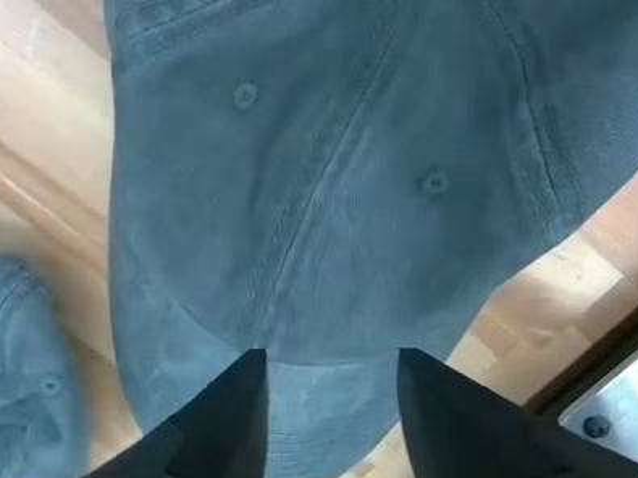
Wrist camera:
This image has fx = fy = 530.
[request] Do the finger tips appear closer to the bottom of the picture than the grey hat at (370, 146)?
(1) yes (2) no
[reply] 1
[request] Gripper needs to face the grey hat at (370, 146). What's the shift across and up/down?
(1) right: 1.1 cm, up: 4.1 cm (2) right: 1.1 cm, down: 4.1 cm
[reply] 1
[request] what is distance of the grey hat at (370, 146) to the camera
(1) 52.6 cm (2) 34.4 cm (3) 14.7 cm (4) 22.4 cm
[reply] 3
